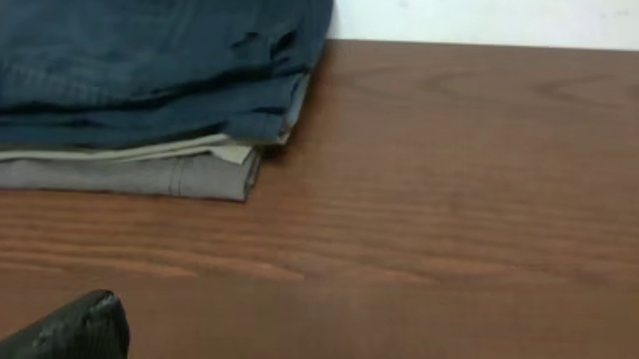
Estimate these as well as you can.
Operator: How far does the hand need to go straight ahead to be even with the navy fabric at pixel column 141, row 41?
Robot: 12.5 inches
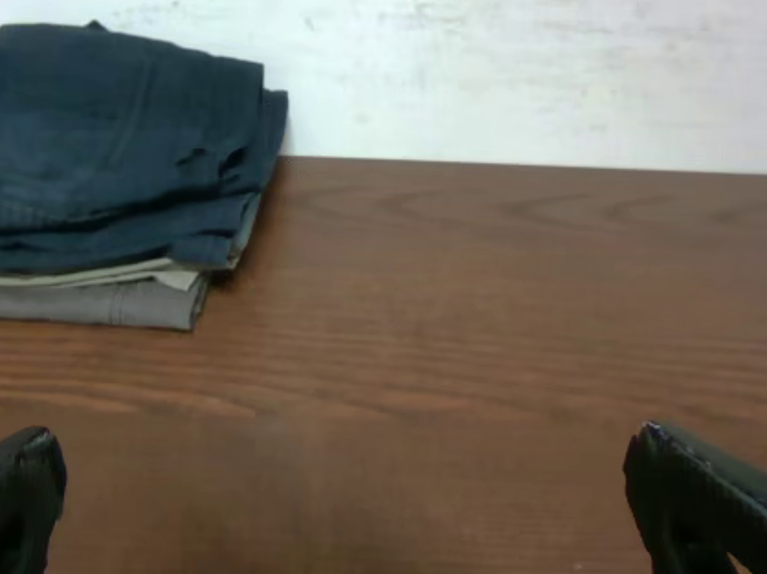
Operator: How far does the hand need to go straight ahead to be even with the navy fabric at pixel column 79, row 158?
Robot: 12.6 inches
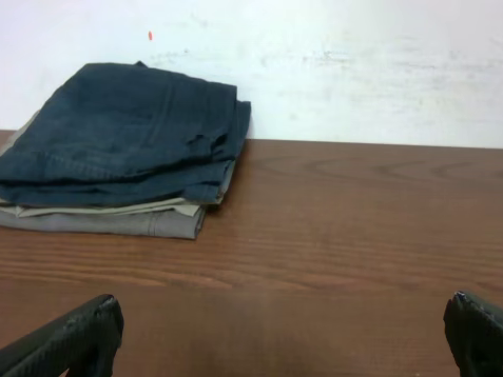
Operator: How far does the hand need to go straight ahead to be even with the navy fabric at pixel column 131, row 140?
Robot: 12.5 inches
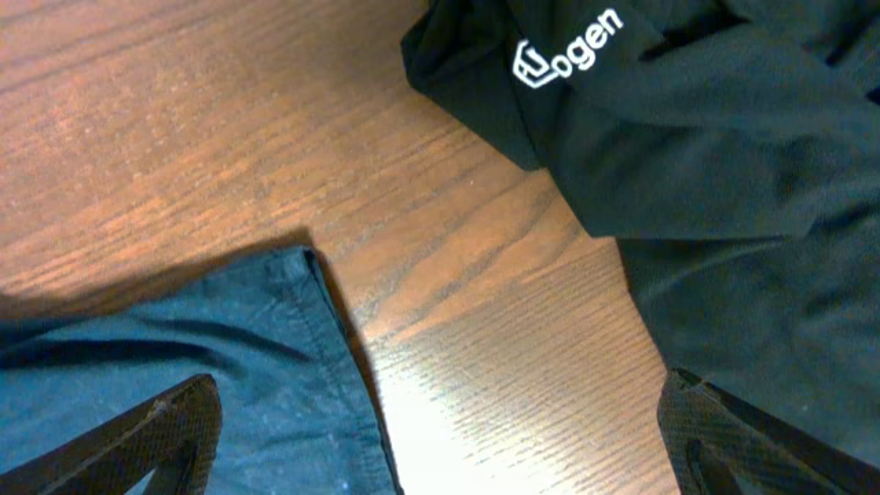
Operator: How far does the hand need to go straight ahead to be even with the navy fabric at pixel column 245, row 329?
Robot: 4.7 inches
